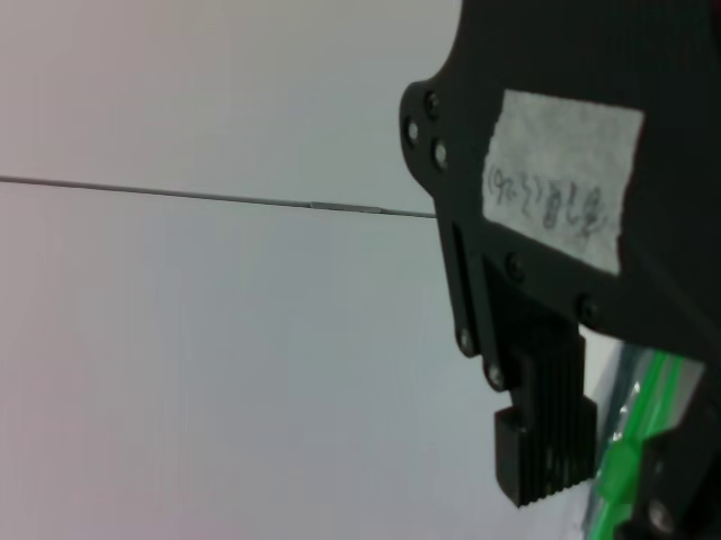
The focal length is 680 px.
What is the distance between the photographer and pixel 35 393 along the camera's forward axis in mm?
392

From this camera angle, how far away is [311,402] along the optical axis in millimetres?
411

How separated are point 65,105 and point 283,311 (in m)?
0.18

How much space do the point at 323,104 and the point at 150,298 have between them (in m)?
0.17

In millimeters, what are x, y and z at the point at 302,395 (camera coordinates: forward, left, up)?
(411, 30, -74)

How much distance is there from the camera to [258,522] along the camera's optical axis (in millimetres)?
392

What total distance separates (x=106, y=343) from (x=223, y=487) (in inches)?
4.24

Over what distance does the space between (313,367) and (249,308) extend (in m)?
0.05

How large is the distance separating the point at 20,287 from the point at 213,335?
11.4 cm

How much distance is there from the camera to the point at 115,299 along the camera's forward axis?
40.8 cm

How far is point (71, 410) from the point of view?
393 mm

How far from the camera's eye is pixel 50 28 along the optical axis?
1.430ft

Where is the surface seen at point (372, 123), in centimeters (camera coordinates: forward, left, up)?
(44.7, -1.3, 9.8)

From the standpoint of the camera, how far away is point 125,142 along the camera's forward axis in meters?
0.43

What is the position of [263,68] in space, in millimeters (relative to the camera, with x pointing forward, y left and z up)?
(447, 58, 133)

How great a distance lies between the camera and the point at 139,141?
42.8cm

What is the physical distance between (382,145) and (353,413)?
17.2 cm

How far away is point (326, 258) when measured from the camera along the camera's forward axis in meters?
0.43
